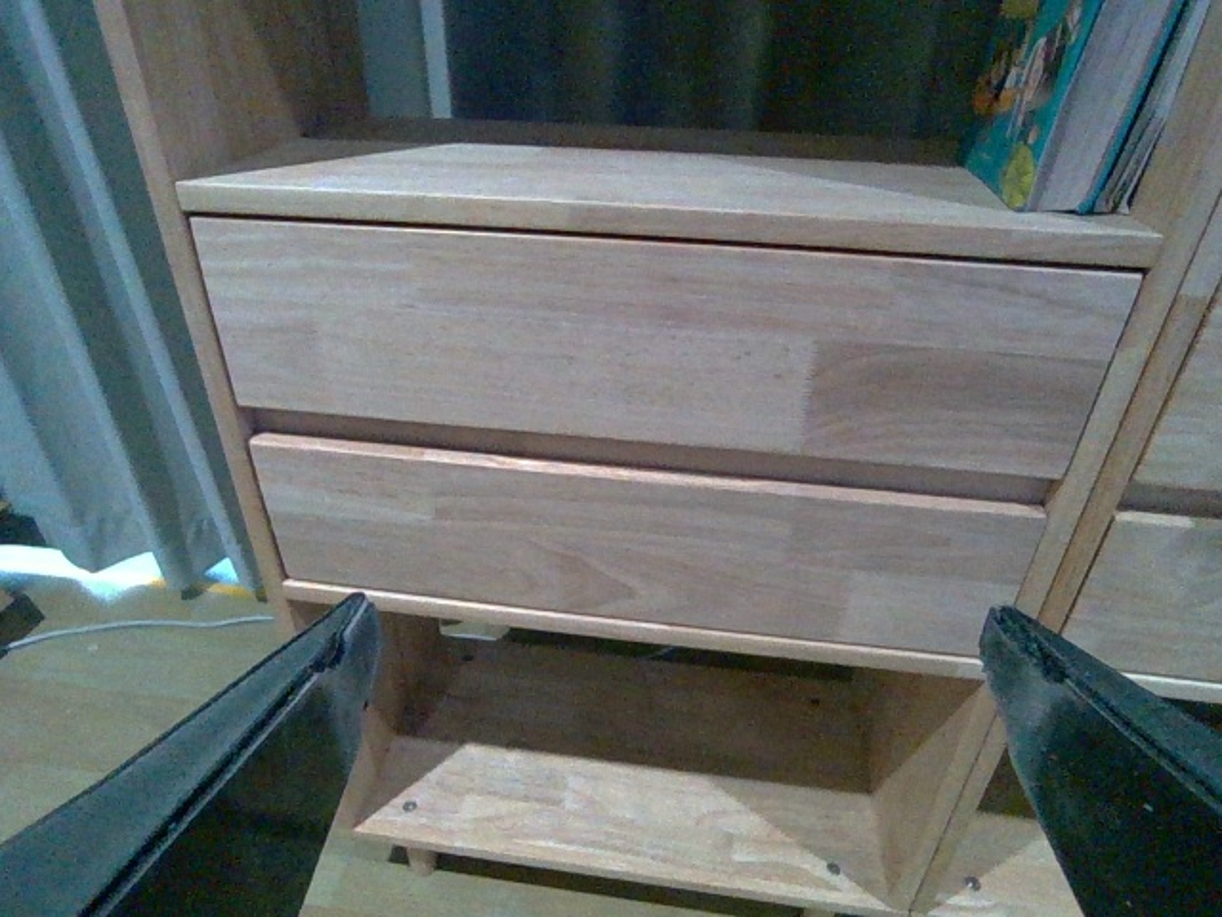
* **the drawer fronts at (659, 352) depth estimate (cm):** 45
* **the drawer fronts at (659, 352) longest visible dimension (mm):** 537
